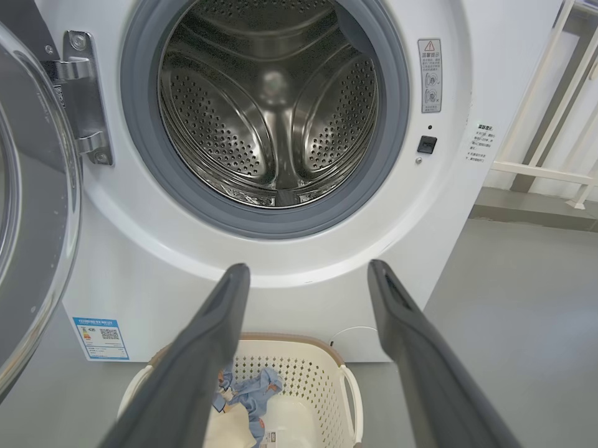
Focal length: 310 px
Estimate the camera's range to the spot at pixel [253, 348].
(A) 62.3 inches
(B) 18.8 inches
(C) 41.7 inches
(D) 28.0 inches
B
Not the pixel distance, the real one: how far is the spot at pixel [273, 262] from the spot at pixel [150, 230]?
(A) 3.1 inches
(B) 1.5 inches
(C) 0.7 inches
(D) 6.6 inches
D
Which one is closer to the lens, the spot at pixel [150, 230] or the spot at pixel [143, 357], in this image?
(A) the spot at pixel [150, 230]
(B) the spot at pixel [143, 357]
A
Pick the nearer of the spot at pixel [393, 147] and the spot at pixel [475, 269].
(A) the spot at pixel [475, 269]
(B) the spot at pixel [393, 147]
B
How far into the scene is the spot at pixel [533, 268], counting from the camera?
(A) 8.0 inches
(B) 17.5 inches
(C) 38.3 inches
C
Tell me how far into the scene the spot at pixel [273, 262] sits, measured from the camera.
(A) 9.1 inches
(B) 4.6 inches
(C) 2.4 inches
(D) 17.8 inches
D
